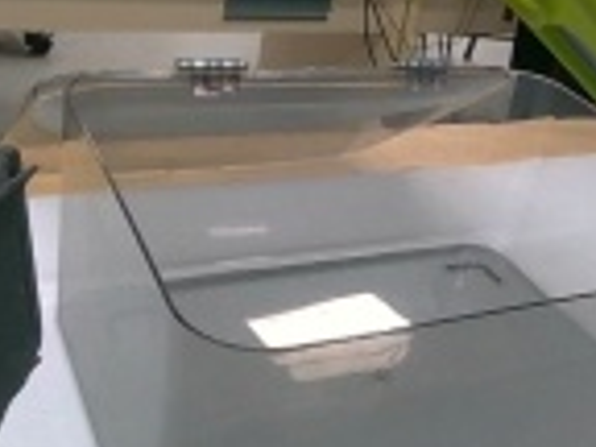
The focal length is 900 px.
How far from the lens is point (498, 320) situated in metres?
0.246

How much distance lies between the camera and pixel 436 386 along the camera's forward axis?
25.1 cm

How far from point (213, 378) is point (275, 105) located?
0.594 feet

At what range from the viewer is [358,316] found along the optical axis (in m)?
0.400

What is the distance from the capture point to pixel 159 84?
0.351 meters

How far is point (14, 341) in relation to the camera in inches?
3.59

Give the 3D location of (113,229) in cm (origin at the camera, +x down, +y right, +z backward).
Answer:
(0.1, -5.3, -26.6)

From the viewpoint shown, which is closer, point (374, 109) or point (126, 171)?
point (126, 171)

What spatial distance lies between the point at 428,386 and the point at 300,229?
18.8 centimetres

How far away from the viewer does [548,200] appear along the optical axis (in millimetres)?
428

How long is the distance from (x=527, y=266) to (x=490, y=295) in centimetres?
3.5

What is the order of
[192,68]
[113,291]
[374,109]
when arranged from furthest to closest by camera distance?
[374,109] > [192,68] > [113,291]

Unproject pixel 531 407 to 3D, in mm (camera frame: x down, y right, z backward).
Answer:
(55, 71, -276)

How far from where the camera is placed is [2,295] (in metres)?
0.088

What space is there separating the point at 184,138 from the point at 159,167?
0.053ft

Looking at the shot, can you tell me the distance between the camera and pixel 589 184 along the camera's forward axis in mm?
400

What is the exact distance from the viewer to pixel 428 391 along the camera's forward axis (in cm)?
25.0

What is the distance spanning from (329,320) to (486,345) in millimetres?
150

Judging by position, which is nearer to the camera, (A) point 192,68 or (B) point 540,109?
(A) point 192,68

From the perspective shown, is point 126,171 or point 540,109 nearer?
point 126,171

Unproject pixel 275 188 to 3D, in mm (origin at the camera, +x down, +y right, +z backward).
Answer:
(-17, -9, -405)

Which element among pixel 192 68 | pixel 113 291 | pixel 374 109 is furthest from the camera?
pixel 374 109

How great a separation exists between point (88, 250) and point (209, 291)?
10.6 centimetres
